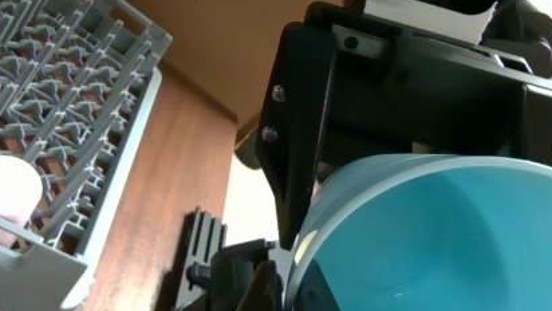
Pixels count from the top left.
**Point 306,142 and point 30,278: which one is nearer to the camera?**
point 306,142

**Depth-wise, which is further back, point 224,144 or point 424,83?**
point 224,144

**depth from camera for point 18,10
[cm] Round it.**
57

**If I'm looking through this camera, how far away is point 290,81? [cm] Round it.**
16

**How far do you reckon point 30,278 is from point 306,142? [cm] Round it.**
35

